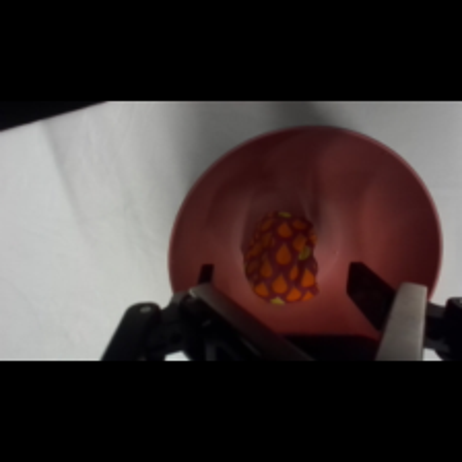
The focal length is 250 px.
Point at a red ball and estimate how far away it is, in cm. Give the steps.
Position in the image: (281, 258)
Edge pixels: (276, 211), (283, 304)
Span in pixels = sqrt((283 - 276)^2 + (304 - 211)^2) = 93 px
Real span ≈ 6.5 cm
Depth = focal length * real span / span in pixels = 250 * 6.5 / 93 = 17.5 cm
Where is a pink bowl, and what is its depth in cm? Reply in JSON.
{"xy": [351, 176], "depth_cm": 17.5}
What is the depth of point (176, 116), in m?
0.197
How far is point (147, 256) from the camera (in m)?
0.225
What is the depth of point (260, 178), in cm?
19.5
